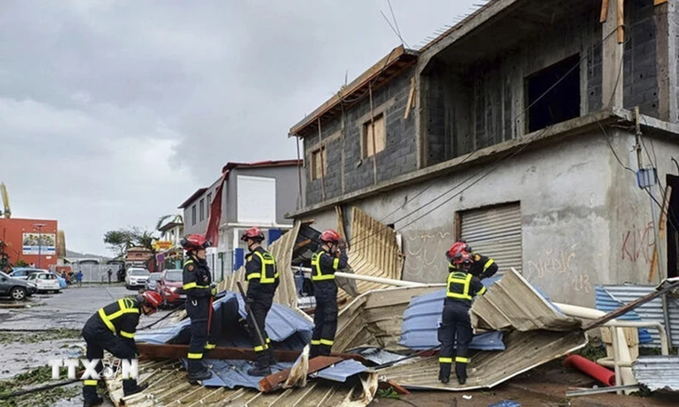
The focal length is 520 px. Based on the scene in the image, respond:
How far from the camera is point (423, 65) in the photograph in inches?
490

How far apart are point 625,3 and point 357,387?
7.98 m

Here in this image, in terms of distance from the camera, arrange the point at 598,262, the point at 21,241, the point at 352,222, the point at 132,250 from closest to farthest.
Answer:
the point at 598,262
the point at 352,222
the point at 21,241
the point at 132,250

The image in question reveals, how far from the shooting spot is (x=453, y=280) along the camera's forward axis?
611 centimetres

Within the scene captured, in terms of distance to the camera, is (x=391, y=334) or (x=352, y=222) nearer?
(x=391, y=334)

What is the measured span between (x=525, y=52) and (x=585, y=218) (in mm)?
5080

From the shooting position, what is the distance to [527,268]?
8953mm

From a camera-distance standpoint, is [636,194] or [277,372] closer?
[277,372]

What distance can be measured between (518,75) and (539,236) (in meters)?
4.56

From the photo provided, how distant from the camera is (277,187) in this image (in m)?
31.2

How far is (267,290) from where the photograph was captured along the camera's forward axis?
641cm

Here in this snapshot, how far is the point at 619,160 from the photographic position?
7.70m

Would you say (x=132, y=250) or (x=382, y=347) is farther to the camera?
(x=132, y=250)

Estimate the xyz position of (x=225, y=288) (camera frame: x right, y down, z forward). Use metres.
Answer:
(-2.56, 1.92, 11.69)

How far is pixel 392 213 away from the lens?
1323 cm

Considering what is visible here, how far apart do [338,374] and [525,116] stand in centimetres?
833

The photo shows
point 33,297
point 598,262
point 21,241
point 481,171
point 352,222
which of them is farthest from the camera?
point 21,241

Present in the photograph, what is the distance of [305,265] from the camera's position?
12492 millimetres

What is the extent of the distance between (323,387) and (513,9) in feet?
26.1

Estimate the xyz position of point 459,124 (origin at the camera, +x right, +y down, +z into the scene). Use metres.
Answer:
(2.96, -1.95, 12.87)

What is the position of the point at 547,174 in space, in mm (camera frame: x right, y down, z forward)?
(3468, -489, 8664)

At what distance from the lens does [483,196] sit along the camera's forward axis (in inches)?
399

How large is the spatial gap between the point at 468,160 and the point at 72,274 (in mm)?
44381
